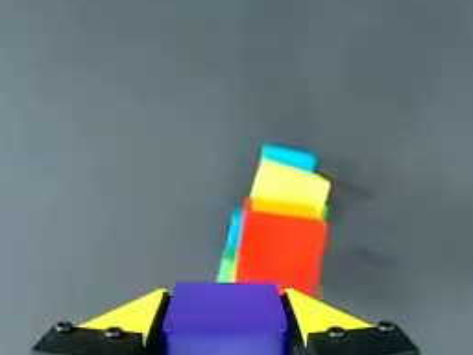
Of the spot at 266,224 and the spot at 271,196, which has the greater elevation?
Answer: The spot at 266,224.
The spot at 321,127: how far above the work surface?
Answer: 0.000 m.
